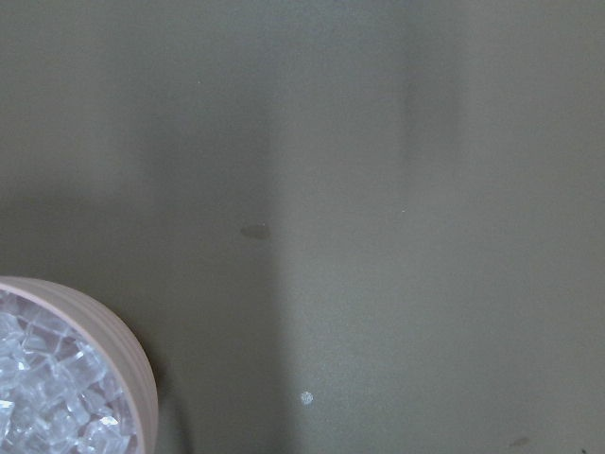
1. Which has the larger depth value, pixel (446, 69) or pixel (53, 296)?
pixel (446, 69)
2. I want to know how far pixel (43, 256) is from the camera.
roughly 34.3 cm
3. Checking: how far is pixel (20, 226) from my camera right now?
roughly 34.1 cm
4. Pixel (545, 341): less than 20 cm from camera? (Y/N)
N
5. At what distance from the camera does pixel (14, 16) appear?
roughly 32.3 cm
